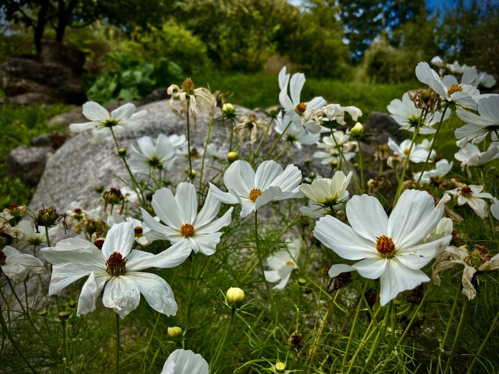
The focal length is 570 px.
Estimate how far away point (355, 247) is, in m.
0.335
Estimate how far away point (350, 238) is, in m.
0.340
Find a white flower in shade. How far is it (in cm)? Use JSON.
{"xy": [114, 271], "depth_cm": 34.1}
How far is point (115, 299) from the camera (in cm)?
32.5
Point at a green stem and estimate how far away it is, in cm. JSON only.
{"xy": [407, 159], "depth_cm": 37.9}
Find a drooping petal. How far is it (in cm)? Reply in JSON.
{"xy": [155, 291], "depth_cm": 33.2}
